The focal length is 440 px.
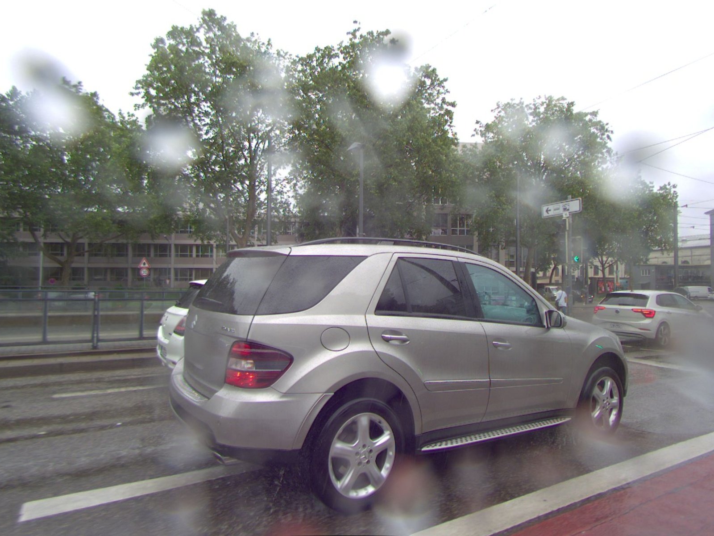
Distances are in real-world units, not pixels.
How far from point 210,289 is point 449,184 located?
136 feet

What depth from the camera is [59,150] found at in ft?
137

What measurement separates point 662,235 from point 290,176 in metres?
62.0

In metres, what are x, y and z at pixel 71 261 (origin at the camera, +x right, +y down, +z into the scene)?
(-37.40, -0.88, 56.61)

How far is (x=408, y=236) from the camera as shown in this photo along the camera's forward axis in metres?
50.5

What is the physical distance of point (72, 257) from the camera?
56.5 m

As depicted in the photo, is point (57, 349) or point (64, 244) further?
point (64, 244)

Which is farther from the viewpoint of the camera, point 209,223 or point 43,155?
point 43,155

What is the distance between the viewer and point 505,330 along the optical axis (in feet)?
12.2

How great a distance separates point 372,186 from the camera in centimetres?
2924

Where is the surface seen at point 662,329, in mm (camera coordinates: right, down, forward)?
(8112, 1570, 11872)

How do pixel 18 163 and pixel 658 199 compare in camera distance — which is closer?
pixel 18 163

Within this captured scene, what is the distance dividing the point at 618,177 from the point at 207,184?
37728 millimetres

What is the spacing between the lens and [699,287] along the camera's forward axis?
74.1 meters

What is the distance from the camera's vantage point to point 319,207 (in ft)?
174

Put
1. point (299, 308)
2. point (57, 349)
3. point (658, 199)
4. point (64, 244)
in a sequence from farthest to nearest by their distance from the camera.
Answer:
point (658, 199) > point (64, 244) > point (57, 349) > point (299, 308)

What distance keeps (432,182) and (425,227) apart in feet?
30.5

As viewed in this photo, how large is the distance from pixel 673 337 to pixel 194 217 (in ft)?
110

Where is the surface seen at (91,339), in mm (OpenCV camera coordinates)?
(-4655, 1206, 7566)

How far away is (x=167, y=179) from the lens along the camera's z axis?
33013mm

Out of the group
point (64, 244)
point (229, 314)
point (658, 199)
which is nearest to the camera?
point (229, 314)

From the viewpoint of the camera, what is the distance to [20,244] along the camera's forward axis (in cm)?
5610

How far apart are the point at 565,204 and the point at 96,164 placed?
4685cm
